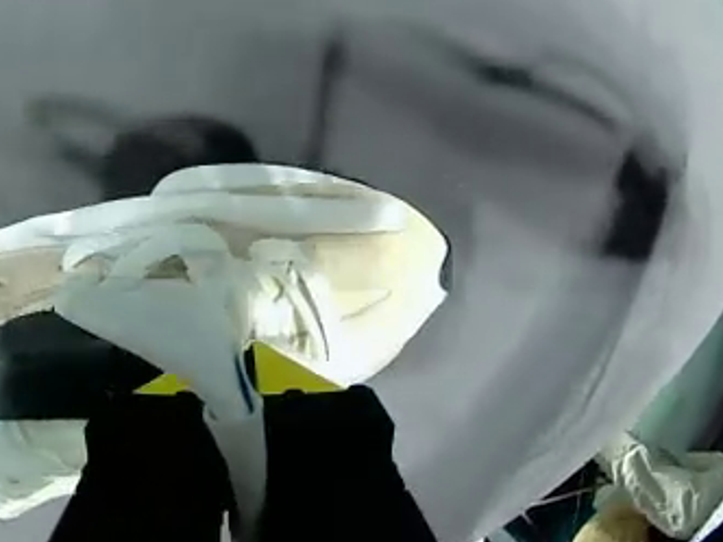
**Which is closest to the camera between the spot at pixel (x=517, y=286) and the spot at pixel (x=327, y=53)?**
the spot at pixel (x=327, y=53)

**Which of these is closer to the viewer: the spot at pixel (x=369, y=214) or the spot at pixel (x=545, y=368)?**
the spot at pixel (x=369, y=214)

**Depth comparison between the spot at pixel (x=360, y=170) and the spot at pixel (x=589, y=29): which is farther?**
the spot at pixel (x=589, y=29)

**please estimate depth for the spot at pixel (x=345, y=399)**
3.8 in

